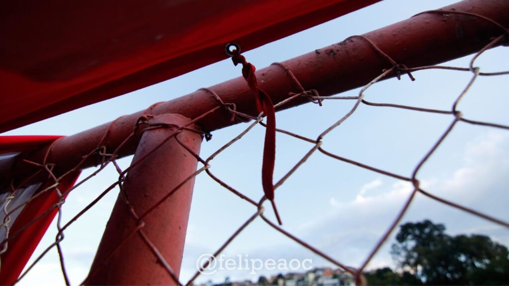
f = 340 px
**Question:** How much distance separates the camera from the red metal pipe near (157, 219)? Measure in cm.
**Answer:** 37 cm.

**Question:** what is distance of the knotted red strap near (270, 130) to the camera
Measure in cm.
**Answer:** 31 cm.

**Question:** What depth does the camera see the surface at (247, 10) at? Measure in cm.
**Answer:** 40 cm.

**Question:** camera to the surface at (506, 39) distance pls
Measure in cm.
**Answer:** 37 cm.

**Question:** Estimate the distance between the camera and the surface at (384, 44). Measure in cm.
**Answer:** 42 cm.

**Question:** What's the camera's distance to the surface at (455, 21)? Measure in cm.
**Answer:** 40 cm.

